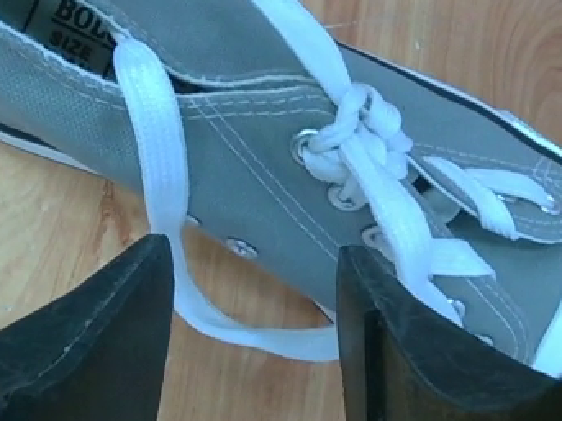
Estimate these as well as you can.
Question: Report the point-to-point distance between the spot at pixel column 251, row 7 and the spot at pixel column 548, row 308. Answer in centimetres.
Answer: 12.1

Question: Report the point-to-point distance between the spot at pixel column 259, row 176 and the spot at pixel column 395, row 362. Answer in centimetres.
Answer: 8.7

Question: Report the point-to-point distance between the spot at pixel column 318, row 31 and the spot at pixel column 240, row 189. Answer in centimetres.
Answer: 4.1

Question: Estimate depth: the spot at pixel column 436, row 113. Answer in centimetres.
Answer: 20.7

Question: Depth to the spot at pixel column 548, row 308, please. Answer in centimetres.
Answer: 20.7

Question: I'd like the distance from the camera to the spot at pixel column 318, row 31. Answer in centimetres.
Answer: 15.1

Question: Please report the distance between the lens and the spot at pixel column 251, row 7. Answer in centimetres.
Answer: 17.8

